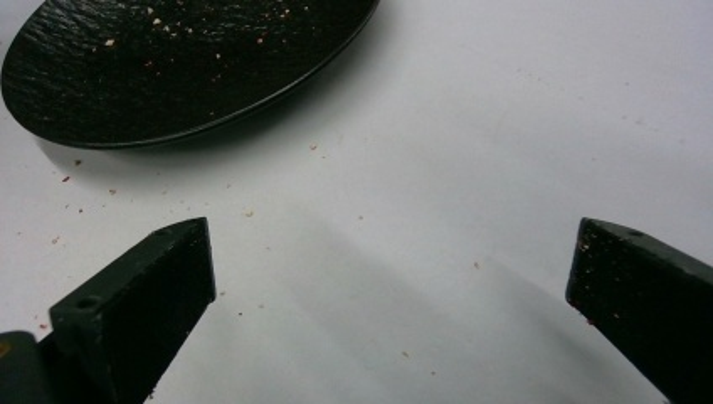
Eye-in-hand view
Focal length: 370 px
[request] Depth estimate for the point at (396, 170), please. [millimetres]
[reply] about 146mm
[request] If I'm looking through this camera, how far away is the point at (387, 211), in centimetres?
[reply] about 13.7cm
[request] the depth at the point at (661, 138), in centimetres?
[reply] about 13.6cm
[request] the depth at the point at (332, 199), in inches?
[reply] about 5.7in
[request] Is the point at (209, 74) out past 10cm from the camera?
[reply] yes
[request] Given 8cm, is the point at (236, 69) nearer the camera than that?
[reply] no
